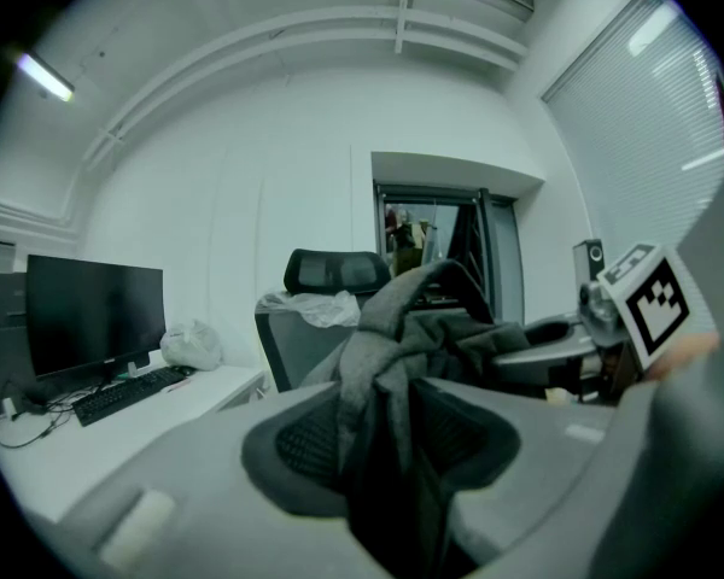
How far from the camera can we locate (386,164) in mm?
932

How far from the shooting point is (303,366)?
1.711ft

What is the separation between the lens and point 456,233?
140.3 cm

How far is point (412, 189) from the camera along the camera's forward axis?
1115 mm

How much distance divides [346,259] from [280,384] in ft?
1.572

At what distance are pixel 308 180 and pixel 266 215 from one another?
0.281 m

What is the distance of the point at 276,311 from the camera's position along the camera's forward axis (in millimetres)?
529

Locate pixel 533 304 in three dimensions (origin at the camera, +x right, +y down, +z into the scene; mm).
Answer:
(1311, 111, 1068)

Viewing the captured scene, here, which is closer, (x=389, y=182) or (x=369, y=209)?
(x=369, y=209)

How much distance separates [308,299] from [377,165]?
0.883m

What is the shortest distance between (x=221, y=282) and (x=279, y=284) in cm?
36.1

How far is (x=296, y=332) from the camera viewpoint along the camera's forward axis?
53.9 cm

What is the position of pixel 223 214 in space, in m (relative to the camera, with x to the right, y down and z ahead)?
(-0.788, -0.430, 0.865)

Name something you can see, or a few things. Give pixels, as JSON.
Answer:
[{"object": "grey bag", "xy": [404, 337]}]

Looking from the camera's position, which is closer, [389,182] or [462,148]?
[462,148]

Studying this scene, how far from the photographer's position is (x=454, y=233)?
1446 mm

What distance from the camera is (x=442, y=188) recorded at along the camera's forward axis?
111.1 cm

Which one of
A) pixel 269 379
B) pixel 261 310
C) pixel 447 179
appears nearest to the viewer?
pixel 261 310
